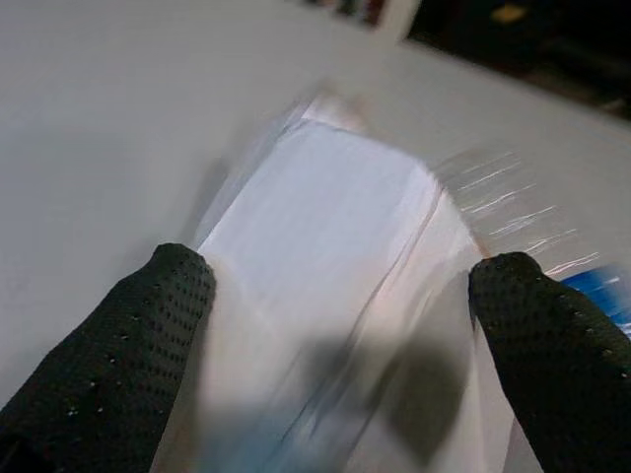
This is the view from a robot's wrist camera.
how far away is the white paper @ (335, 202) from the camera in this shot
About 10.8 cm from the camera.
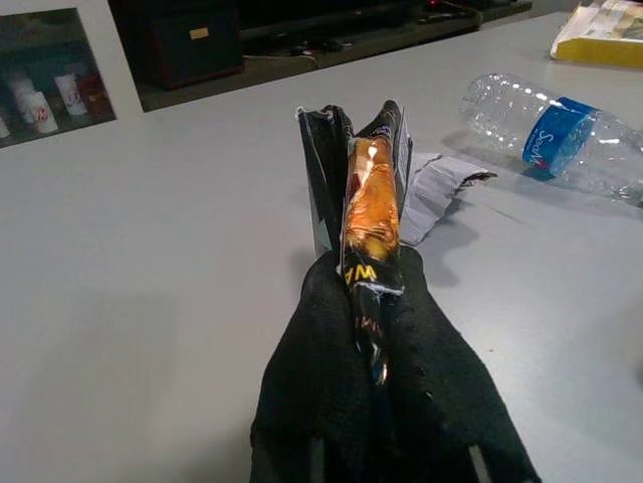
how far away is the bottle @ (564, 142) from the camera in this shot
About 28.5 cm from the camera.
